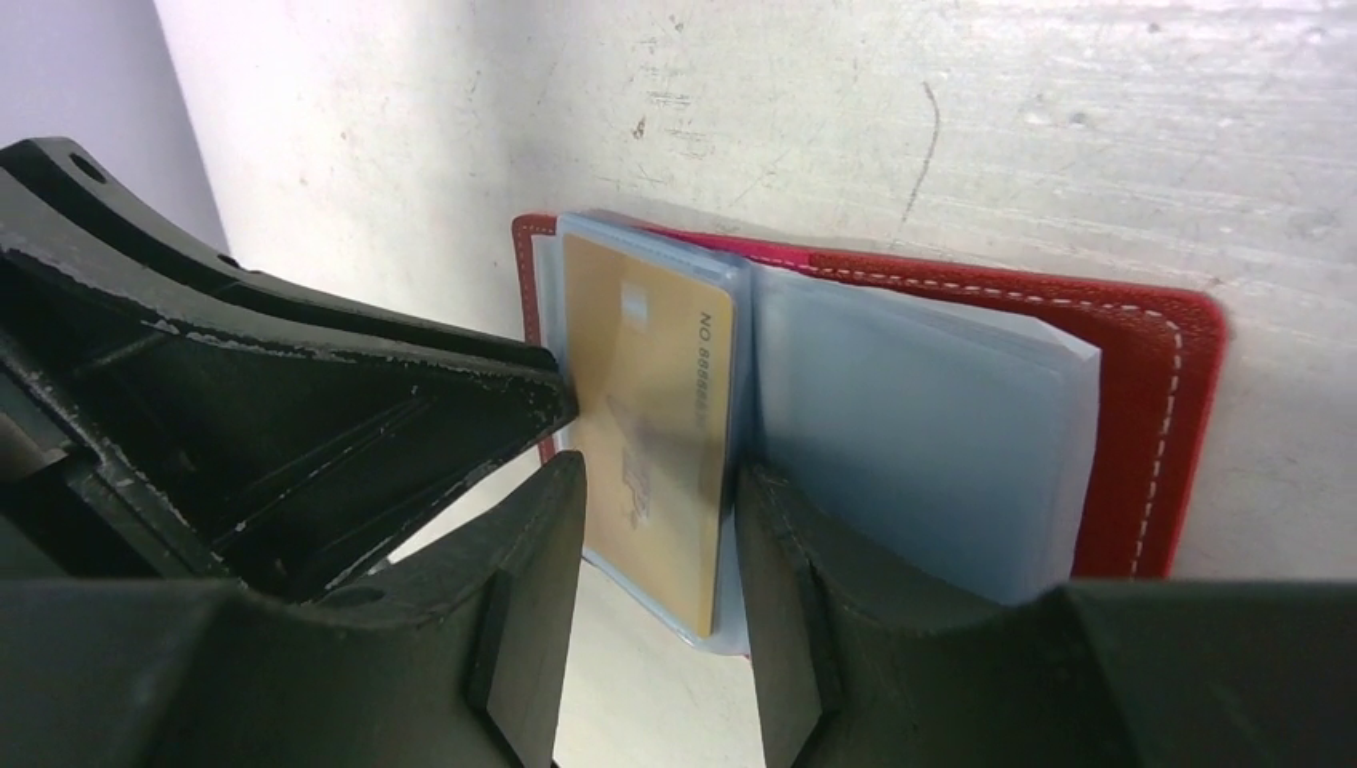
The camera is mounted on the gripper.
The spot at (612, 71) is 0.0in above the work surface.
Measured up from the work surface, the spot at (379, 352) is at 2.2in.
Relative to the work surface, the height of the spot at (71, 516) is 4.4in.
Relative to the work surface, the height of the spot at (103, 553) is 4.4in.
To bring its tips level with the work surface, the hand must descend 0.7in.
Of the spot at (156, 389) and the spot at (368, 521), the spot at (156, 389) is higher.
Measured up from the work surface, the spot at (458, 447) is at 1.7in.
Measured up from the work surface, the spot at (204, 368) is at 3.4in.
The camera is 3.9in above the work surface.
